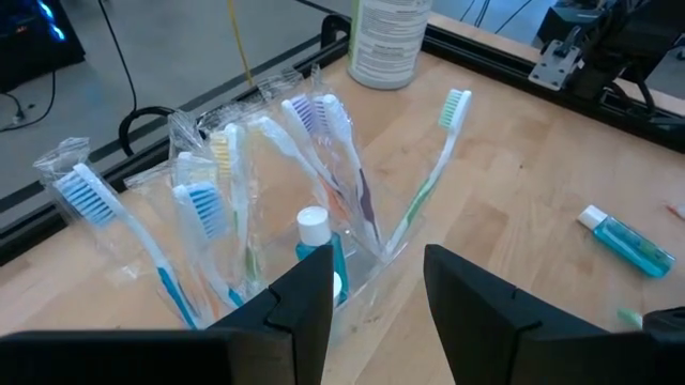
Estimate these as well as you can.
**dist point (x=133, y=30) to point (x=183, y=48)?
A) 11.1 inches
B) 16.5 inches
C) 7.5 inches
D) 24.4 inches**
B) 16.5 inches

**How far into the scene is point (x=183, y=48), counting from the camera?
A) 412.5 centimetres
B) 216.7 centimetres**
B) 216.7 centimetres

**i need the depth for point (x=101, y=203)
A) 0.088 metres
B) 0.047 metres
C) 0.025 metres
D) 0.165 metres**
D) 0.165 metres

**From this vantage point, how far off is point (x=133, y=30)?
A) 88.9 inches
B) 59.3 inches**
A) 88.9 inches

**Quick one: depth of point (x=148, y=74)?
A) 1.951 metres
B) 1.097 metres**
A) 1.951 metres

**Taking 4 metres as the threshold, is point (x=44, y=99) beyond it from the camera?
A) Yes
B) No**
B) No

